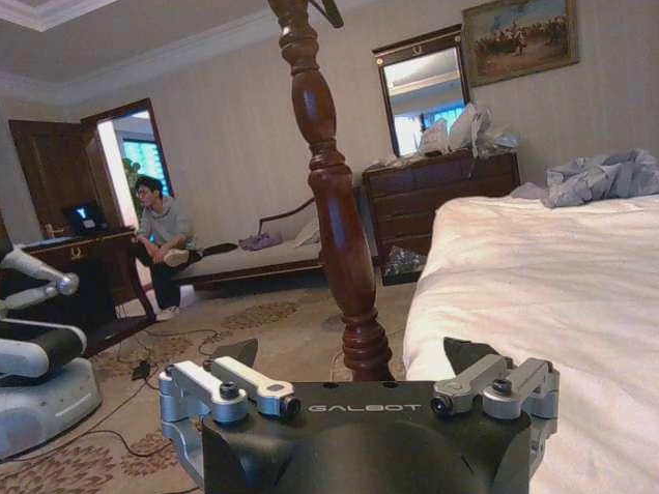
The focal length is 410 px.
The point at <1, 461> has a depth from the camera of 1.53 m.
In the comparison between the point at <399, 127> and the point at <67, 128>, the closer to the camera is the point at <399, 127>.
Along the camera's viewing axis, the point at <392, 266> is 3.13 m out.
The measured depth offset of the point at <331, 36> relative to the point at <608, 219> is 2.72 m.
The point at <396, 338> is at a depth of 2.05 m.
